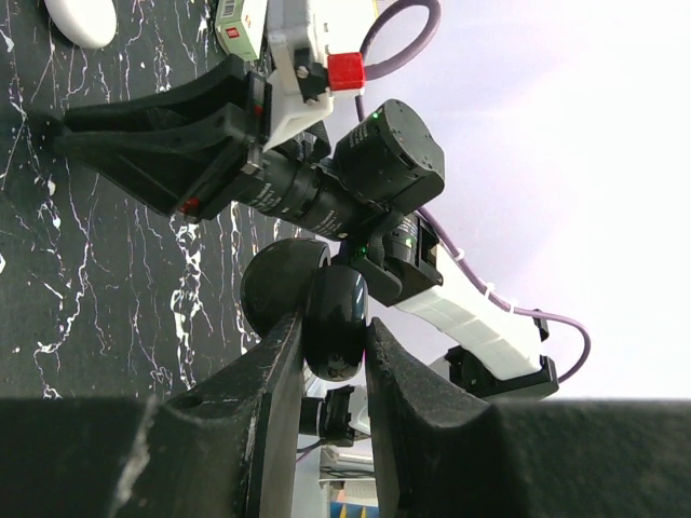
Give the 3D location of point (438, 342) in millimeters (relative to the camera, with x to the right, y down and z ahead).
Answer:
(224, 178, 936)

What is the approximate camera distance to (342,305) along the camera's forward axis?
13.3 cm

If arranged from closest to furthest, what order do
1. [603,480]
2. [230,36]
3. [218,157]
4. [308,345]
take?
[603,480] < [308,345] < [218,157] < [230,36]

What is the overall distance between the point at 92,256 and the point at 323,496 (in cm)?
91.9

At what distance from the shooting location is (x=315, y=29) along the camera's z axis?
0.716 ft

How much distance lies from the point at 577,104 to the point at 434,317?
0.66 m

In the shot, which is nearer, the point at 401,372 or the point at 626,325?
the point at 401,372

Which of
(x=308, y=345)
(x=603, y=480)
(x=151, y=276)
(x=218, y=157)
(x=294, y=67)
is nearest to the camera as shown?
(x=603, y=480)

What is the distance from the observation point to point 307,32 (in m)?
0.21

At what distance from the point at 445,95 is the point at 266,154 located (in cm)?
70.4

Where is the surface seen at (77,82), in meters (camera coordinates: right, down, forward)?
(-0.178, -0.123, 0.286)

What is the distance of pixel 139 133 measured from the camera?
0.26m

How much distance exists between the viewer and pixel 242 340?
0.55 m

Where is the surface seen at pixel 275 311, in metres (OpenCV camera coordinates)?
(-0.023, 0.018, 0.155)

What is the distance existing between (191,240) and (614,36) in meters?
0.86

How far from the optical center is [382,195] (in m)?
0.30

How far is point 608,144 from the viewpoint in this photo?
807mm

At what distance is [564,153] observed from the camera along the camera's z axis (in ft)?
2.71

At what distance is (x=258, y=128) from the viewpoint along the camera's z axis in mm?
248

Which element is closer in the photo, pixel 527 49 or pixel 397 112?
pixel 397 112

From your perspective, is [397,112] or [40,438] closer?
[40,438]

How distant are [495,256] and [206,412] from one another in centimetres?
88.7

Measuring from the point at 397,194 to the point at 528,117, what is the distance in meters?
0.67
